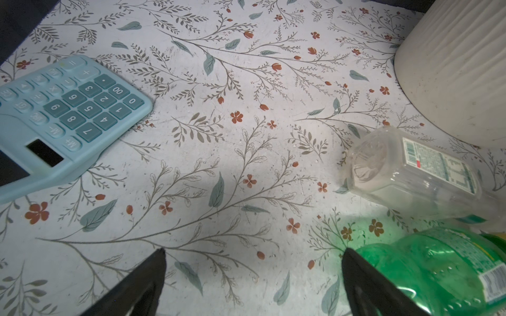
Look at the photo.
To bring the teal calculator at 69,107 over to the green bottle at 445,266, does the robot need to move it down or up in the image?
down
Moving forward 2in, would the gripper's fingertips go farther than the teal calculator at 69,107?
no
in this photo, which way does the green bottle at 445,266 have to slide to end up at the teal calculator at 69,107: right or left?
left
